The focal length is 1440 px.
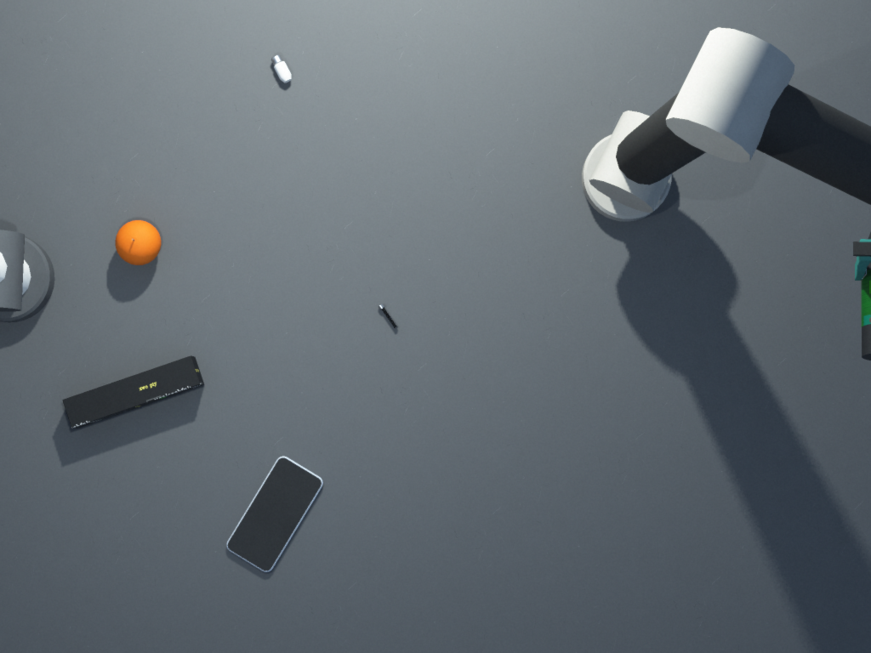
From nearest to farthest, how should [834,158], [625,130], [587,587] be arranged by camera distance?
[834,158] < [625,130] < [587,587]

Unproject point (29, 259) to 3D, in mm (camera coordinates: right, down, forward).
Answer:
(-597, -98, 2123)

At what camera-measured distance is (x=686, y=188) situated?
2165 mm

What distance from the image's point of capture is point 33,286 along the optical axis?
2120 mm

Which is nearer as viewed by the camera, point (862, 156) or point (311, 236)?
point (862, 156)

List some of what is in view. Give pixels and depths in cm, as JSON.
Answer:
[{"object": "plug", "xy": [281, 69], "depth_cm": 215.8}, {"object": "box", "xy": [133, 392], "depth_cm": 210.5}]

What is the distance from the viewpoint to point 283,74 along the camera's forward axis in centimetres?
215.8

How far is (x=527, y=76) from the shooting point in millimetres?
2176

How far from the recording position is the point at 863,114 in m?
2.173

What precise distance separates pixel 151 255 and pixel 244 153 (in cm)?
20.9

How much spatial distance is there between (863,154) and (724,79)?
0.617ft

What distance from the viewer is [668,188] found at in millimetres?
2131

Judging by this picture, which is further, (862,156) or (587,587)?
(587,587)

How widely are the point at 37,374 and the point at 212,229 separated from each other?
337 mm

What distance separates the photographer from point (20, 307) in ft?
6.672

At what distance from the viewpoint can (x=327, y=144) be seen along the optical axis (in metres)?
2.169

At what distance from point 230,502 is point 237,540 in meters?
0.056

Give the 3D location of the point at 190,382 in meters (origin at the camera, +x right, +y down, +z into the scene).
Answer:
(-0.357, 0.081, 2.106)
